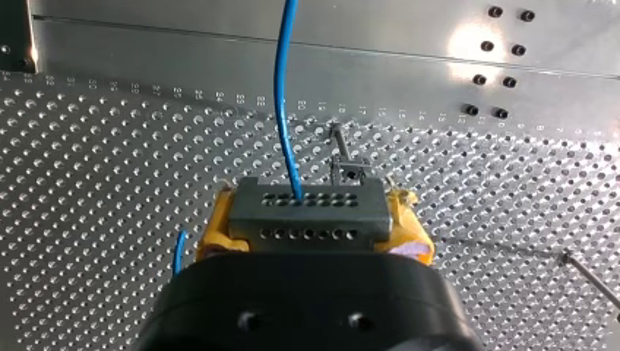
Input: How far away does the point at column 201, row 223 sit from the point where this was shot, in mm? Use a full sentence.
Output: From the lens, the point at column 201, row 223 is about 475 millimetres away.
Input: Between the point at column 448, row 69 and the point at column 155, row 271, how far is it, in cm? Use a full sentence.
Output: The direct distance between the point at column 155, row 271 and the point at column 448, row 69 works out to 37.8 centimetres.
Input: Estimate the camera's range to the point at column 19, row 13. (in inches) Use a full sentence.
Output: The camera sees the point at column 19, row 13 at a depth of 15.3 inches.
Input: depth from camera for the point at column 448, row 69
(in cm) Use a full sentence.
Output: In camera coordinates, the point at column 448, row 69 has a depth of 41.8 centimetres.
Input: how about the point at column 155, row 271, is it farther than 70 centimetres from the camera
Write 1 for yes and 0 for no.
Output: 0
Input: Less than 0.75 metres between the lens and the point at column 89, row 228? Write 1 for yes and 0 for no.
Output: 1
